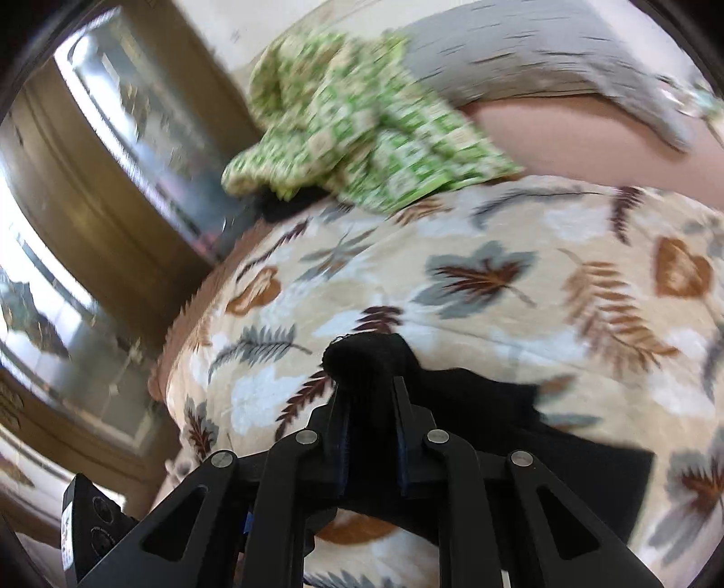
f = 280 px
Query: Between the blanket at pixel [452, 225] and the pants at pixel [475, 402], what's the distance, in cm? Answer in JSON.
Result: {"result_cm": 27.6}
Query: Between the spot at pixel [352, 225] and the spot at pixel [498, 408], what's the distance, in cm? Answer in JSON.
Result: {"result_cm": 41.4}
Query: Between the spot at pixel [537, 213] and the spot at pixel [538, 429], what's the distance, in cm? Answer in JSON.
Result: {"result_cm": 31.3}
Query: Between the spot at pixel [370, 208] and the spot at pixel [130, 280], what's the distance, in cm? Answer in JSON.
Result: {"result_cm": 88.3}
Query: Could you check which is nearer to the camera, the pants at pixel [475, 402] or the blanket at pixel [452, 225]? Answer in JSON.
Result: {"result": "pants"}
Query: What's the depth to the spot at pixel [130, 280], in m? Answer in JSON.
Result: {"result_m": 0.717}
